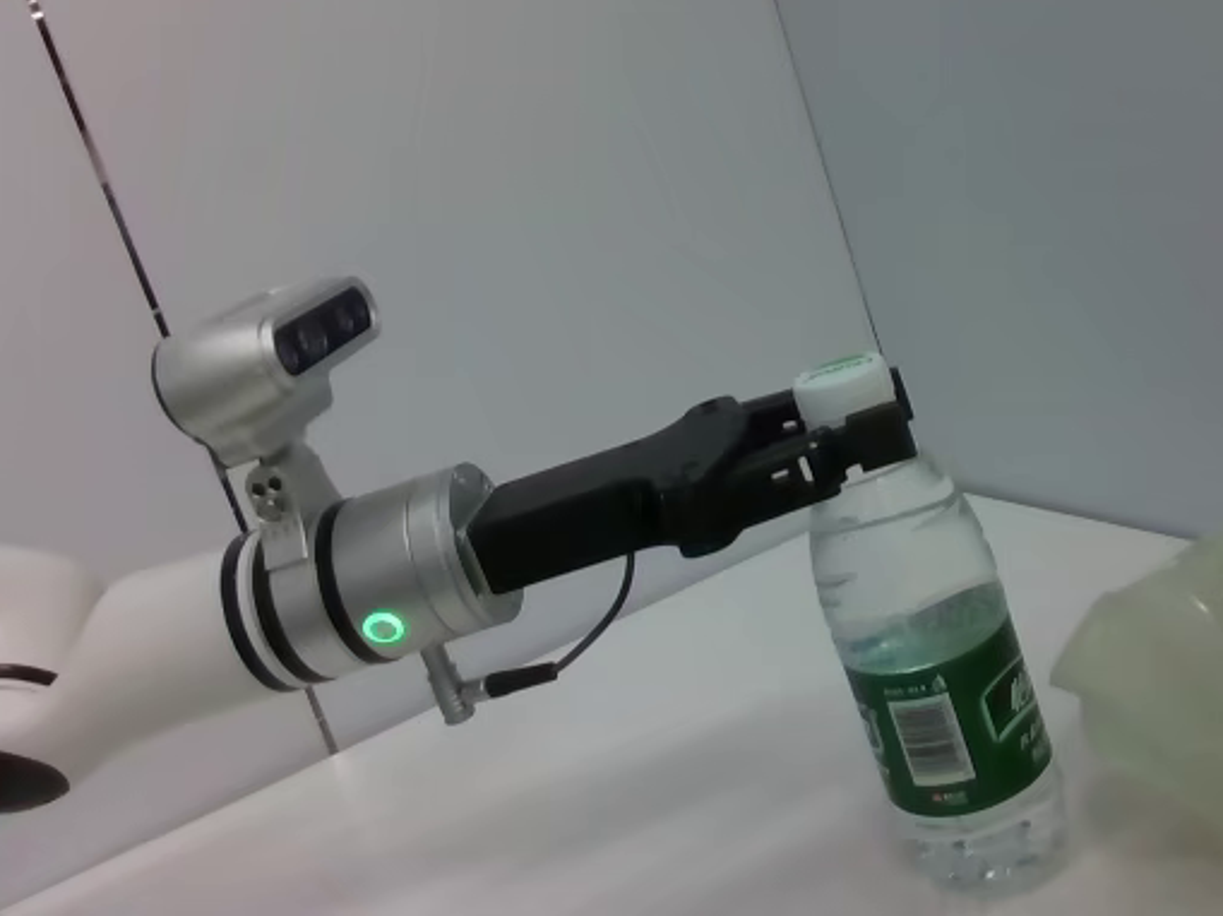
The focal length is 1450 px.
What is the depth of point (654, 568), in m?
0.901
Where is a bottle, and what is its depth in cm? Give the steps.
Position in the image: (909, 585)
Opposite edges: (858, 706), (1020, 655)
Size in the image = √((1020 − 858)² + (706 − 655)²) = 170 px
True size ≈ 5.6 cm
Depth = focal length × true size / size in the image = 1450 × 5.6 / 170 = 47.8 cm
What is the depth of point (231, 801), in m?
0.791
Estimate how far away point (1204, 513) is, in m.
0.719
